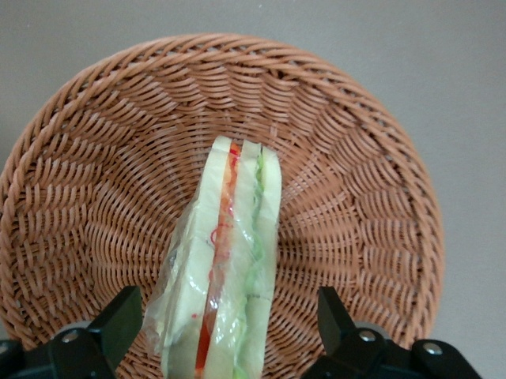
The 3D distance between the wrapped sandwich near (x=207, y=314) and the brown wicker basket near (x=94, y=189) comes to 6.1 inches.
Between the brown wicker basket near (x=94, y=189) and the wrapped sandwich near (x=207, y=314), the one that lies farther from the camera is the brown wicker basket.
